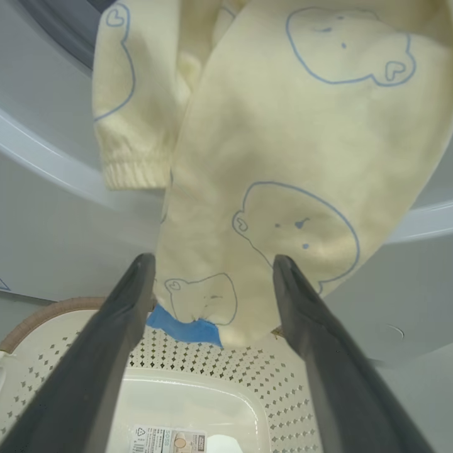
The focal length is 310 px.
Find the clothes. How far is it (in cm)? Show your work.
Location: (289, 157)
Edges: (104, 174), (431, 174)
Apparent span = 431 − 104 = 327 px
Physical span ≈ 16.4 cm
Distance from the camera = focal length × physical span / apparent span = 310 × 16.4 / 327 = 15.5 cm
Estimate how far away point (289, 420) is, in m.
0.31
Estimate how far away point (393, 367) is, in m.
0.42
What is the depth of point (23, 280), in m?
0.34
